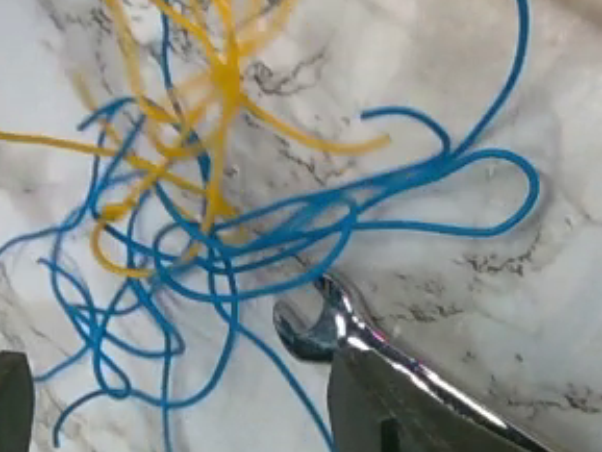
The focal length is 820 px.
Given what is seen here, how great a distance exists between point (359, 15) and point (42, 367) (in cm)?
16.8

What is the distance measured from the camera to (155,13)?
0.266 metres

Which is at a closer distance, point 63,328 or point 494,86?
point 494,86

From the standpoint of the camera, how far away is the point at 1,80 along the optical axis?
31.9cm

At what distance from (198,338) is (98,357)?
4.8 centimetres

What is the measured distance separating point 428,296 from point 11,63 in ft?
0.667

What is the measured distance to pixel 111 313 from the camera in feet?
0.879

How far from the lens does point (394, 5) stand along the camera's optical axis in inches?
8.31

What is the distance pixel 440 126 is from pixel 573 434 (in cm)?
7.6

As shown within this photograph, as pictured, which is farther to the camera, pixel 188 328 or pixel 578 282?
pixel 188 328

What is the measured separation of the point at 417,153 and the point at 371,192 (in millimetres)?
15

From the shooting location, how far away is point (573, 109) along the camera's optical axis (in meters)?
0.182

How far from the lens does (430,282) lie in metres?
0.199

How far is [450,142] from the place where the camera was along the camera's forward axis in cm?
19.8

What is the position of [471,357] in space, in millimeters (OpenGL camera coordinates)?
(38, -30, -190)

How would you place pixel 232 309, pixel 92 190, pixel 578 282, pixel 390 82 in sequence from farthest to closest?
pixel 92 190, pixel 232 309, pixel 390 82, pixel 578 282

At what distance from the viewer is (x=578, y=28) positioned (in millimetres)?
183

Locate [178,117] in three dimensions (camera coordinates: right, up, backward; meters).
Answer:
(-0.039, 0.034, -0.255)

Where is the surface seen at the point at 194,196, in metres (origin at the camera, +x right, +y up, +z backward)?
(-0.033, 0.009, -0.248)

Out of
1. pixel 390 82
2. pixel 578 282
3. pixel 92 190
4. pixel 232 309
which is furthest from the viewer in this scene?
pixel 92 190

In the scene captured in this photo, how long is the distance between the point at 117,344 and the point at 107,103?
8.2 cm

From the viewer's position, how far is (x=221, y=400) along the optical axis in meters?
0.235

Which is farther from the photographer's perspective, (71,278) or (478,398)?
(71,278)
